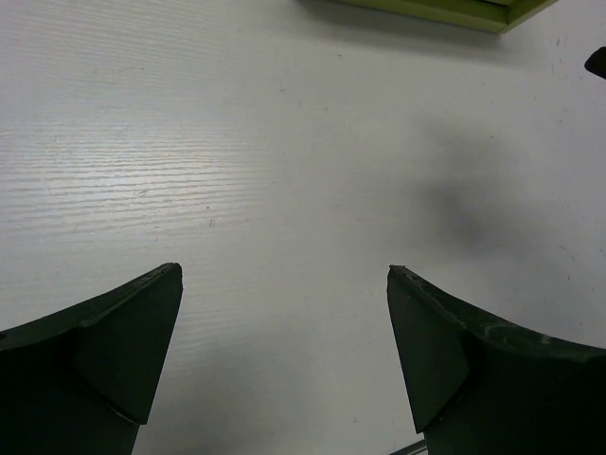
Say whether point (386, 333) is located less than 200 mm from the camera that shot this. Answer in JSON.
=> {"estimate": false}
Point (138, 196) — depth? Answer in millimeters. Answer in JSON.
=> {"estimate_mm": 241}
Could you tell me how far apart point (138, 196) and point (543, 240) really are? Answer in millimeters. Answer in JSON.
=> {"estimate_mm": 427}
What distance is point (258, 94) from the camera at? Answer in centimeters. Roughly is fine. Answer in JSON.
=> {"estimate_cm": 29}
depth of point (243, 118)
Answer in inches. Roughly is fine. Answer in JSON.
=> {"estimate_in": 11}
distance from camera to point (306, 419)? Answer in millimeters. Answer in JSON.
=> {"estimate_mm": 276}
